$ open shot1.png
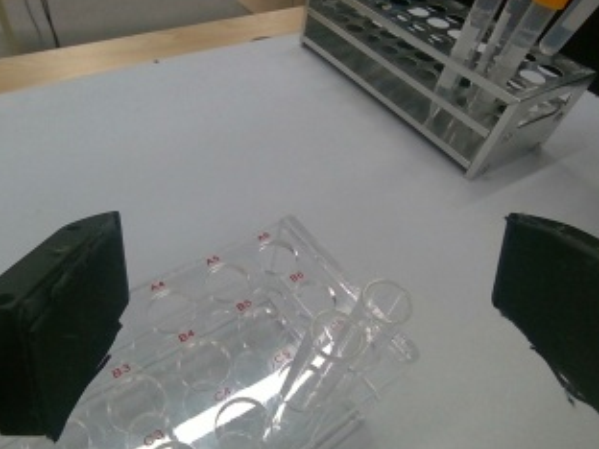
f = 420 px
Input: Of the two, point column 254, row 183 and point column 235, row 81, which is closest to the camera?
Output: Point column 254, row 183 is closer to the camera.
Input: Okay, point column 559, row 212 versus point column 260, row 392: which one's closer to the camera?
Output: Should be point column 260, row 392.
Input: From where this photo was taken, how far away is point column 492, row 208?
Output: About 32.4cm.
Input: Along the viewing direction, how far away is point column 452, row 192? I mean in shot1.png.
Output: That's 32.8cm.
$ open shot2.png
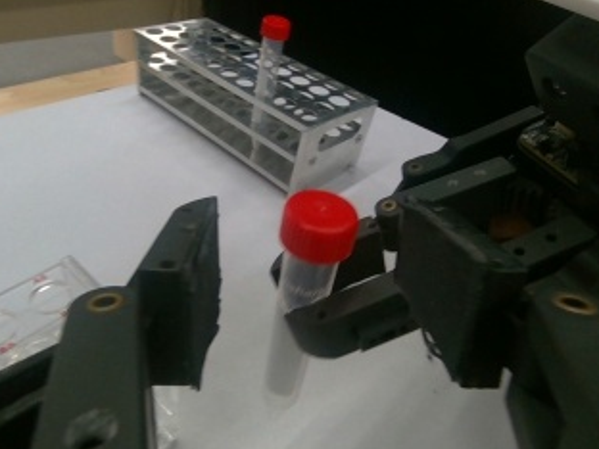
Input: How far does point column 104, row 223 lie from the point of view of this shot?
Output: It's 30.5cm away.
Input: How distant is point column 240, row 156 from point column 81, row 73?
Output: Around 29.6cm.
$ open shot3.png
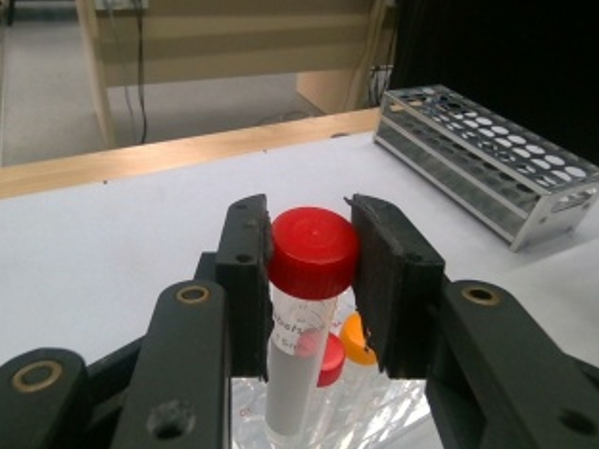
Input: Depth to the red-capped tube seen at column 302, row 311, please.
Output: The red-capped tube seen at column 302, row 311 sits about 10.8cm away.
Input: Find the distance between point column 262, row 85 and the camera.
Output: I'd say 253.8cm.
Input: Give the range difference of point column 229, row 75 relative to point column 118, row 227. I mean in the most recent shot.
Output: The gap is 126.1cm.
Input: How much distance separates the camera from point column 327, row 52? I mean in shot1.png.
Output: Roughly 42.6cm.
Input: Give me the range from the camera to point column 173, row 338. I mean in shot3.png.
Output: That's 6.0cm.
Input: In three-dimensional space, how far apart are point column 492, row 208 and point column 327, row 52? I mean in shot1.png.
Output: My estimate is 22.4cm.
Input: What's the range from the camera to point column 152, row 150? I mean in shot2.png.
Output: About 38.8cm.
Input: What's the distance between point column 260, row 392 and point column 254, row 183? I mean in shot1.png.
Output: Roughly 18.8cm in a straight line.
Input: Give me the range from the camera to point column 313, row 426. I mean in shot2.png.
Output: 22.4cm or so.
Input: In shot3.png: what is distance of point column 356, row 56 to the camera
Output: It's roughly 185.6cm from the lens.
